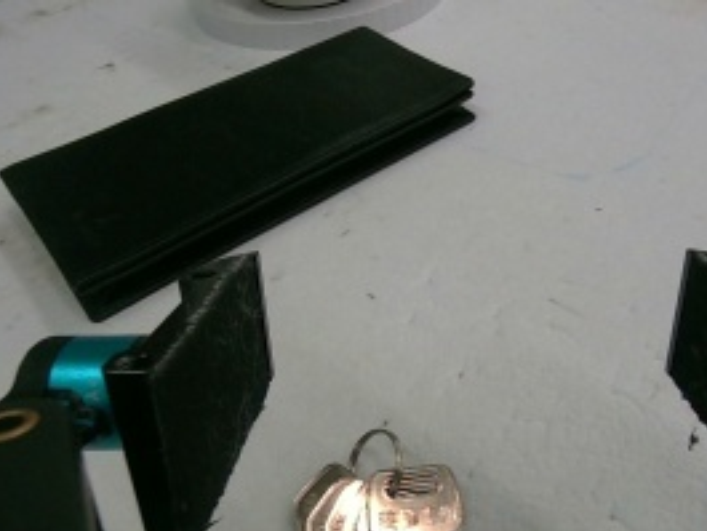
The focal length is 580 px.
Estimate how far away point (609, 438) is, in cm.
16.0
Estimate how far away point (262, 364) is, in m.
0.117
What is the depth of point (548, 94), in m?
0.283
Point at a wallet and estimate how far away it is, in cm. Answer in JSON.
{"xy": [164, 190], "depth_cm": 21.7}
